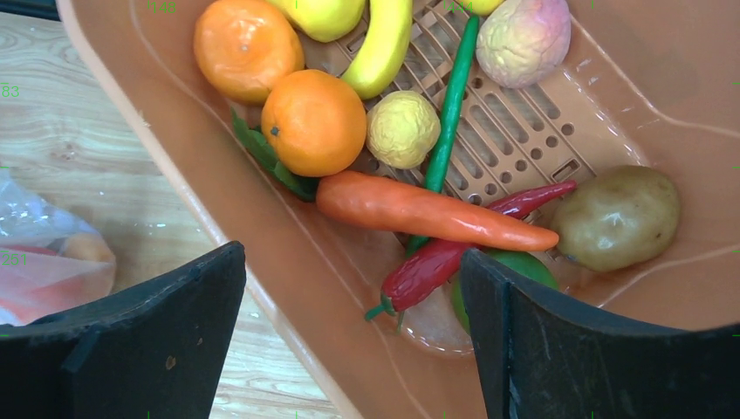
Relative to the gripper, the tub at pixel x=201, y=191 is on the left.
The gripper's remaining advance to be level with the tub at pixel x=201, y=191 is 4.1cm.
